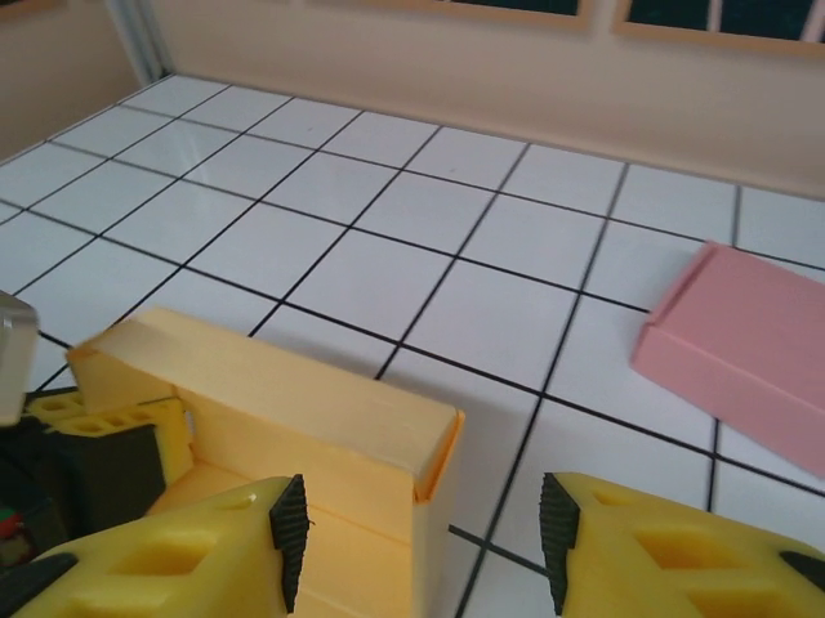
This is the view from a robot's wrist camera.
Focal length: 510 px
Which way must the pink box located at x=731, y=340 move to reach the paper box located at x=370, y=444, left or right? Answer in JSON.
=> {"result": "left"}
Within the camera frame, is the pink box located at x=731, y=340 situated up or down from the paper box located at x=370, y=444? Answer in JSON.
=> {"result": "up"}
Seen from the camera, does the paper box located at x=370, y=444 have to move closer or farther to get over to the pink box located at x=731, y=340? Answer in JSON.
=> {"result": "farther"}
